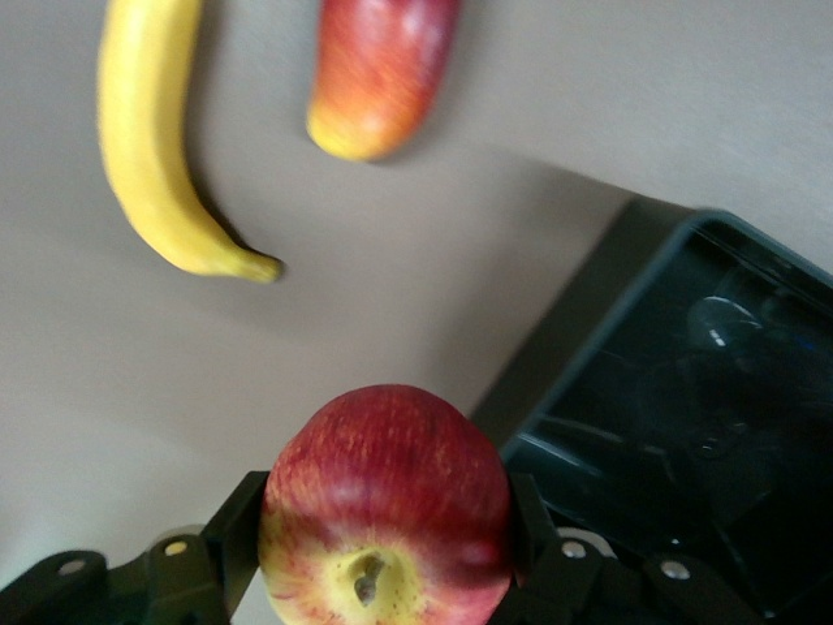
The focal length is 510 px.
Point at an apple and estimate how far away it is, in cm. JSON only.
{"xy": [385, 513], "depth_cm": 12.0}
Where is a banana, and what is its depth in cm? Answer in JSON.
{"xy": [149, 38], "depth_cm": 25.8}
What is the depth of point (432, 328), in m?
0.342
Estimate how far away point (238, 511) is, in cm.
13.1
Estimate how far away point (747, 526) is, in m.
0.371
